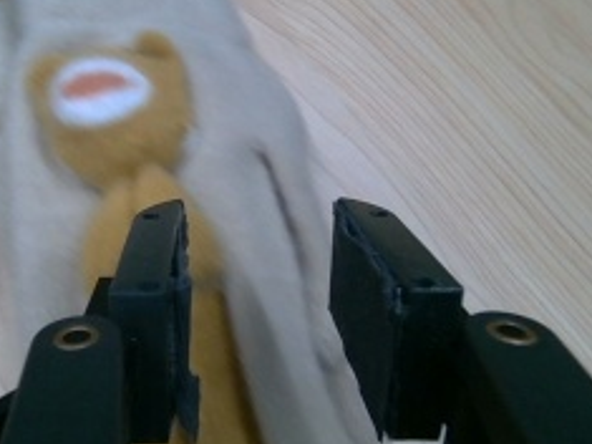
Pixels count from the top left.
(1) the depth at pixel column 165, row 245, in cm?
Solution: 8.4 centimeters
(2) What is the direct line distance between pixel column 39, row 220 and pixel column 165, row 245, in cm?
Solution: 5.8 centimeters
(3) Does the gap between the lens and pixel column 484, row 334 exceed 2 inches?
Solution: yes
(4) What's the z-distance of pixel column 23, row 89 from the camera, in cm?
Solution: 14.0 centimeters
